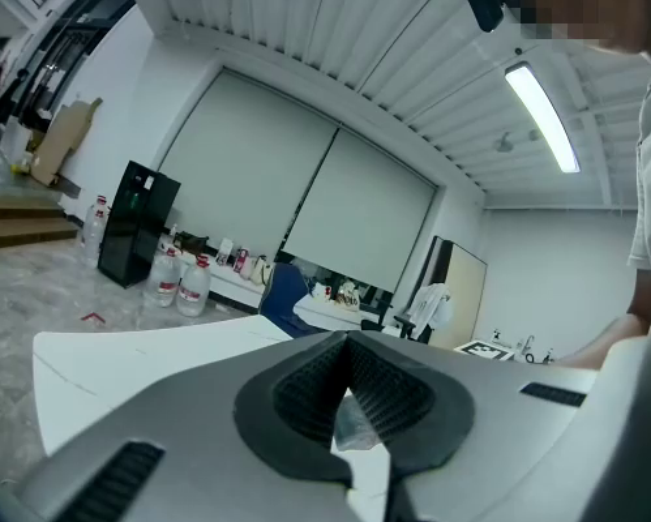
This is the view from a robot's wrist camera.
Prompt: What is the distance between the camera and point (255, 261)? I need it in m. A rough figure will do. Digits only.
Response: 2.4

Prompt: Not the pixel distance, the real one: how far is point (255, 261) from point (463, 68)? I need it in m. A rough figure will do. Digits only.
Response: 3.0

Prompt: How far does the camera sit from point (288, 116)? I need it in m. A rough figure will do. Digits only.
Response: 2.2

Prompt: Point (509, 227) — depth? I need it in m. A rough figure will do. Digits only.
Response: 2.5

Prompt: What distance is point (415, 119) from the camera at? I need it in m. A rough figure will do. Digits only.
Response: 2.0

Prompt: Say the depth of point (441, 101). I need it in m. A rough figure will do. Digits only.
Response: 1.5

